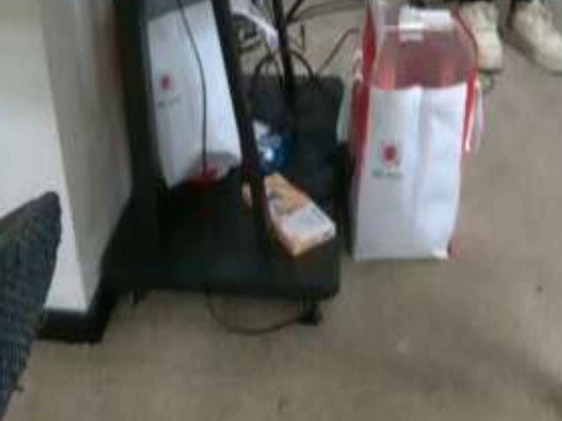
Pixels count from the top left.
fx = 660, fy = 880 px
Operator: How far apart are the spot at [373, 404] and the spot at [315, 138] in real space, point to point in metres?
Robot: 0.54 meters
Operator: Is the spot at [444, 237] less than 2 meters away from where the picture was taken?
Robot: yep
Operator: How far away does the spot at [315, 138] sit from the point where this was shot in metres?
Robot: 1.42 meters
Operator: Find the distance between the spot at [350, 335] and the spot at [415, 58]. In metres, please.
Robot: 0.39 meters
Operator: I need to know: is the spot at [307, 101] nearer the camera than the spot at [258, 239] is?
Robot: nope
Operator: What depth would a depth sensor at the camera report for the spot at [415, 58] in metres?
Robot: 1.17 meters
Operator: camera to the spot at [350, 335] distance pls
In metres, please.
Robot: 1.12 meters
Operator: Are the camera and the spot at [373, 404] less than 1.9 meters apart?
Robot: yep
